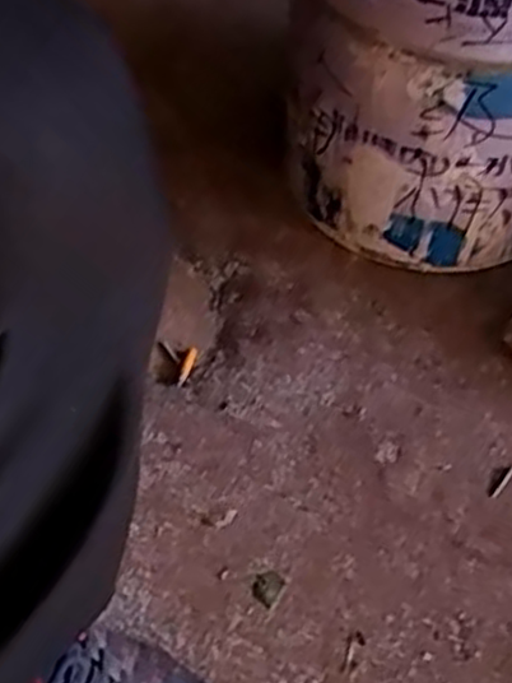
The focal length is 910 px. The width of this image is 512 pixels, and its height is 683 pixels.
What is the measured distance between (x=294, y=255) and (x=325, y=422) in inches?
6.45

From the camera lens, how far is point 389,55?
0.625m

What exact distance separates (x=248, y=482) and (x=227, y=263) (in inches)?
8.03

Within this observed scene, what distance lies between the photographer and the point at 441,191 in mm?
711

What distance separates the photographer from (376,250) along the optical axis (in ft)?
2.590

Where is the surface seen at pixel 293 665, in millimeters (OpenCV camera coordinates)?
(25, 218, 610)

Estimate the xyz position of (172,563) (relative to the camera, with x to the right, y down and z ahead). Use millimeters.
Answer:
(-60, 160, 651)

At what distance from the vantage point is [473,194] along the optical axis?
712 millimetres

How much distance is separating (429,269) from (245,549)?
298 millimetres

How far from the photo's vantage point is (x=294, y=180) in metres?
0.815

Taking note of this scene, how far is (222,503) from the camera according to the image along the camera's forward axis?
67.1 centimetres

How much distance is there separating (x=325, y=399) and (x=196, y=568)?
0.170m

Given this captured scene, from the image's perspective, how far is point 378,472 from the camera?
0.689m

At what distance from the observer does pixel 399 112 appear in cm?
66.2

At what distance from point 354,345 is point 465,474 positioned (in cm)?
13.9

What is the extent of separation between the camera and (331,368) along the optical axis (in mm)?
740

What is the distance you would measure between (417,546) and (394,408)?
0.379 ft

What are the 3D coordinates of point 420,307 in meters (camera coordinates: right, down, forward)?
(0.142, -0.029, 0.782)
